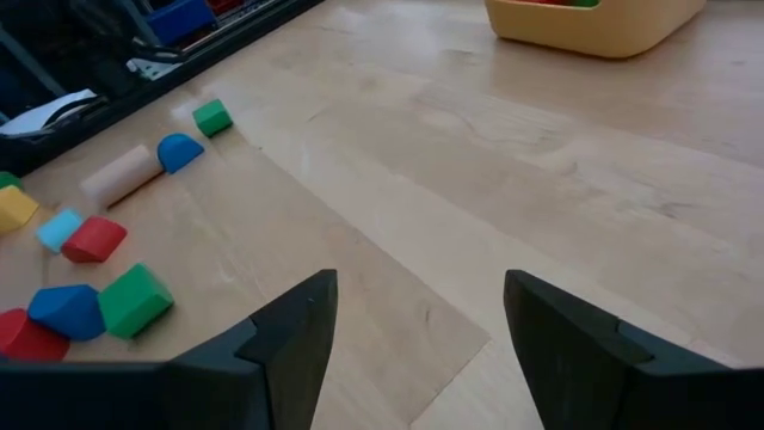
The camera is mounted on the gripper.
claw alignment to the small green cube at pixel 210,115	left 18cm, then up 2cm
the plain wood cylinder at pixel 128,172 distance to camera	34cm
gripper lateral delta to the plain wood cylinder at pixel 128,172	left 24cm
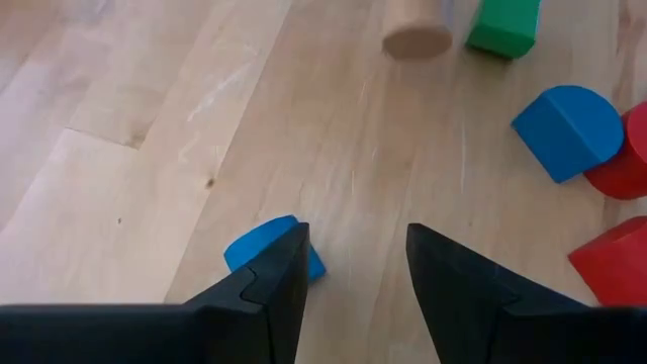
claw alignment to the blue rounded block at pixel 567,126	right 9cm, then up 3cm
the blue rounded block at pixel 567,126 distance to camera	14cm
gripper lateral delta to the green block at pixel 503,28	right 8cm
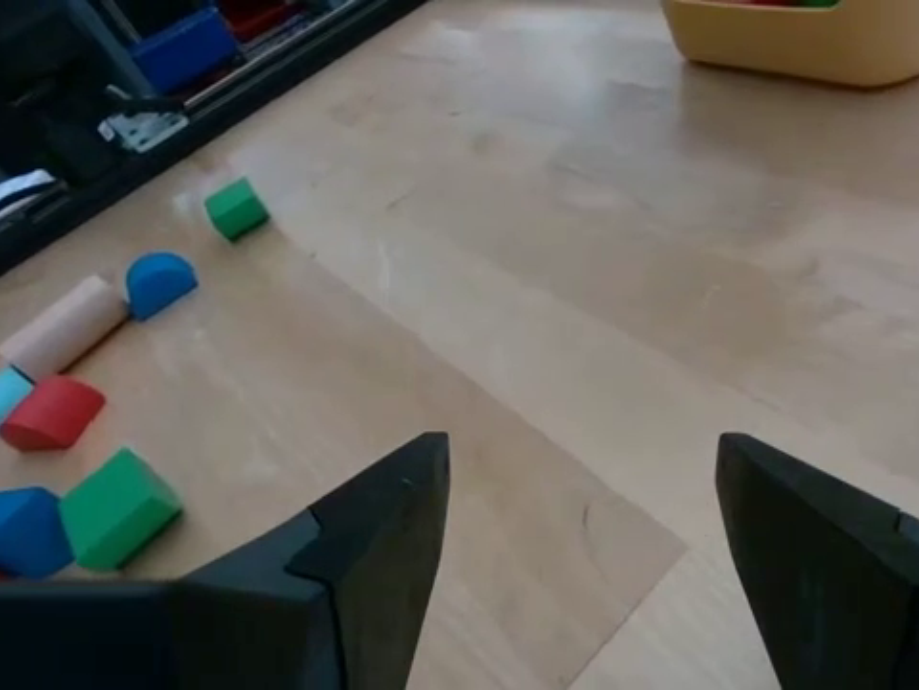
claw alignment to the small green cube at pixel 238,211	left 18cm, then up 0cm
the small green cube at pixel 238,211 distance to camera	37cm
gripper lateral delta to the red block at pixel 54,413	left 23cm
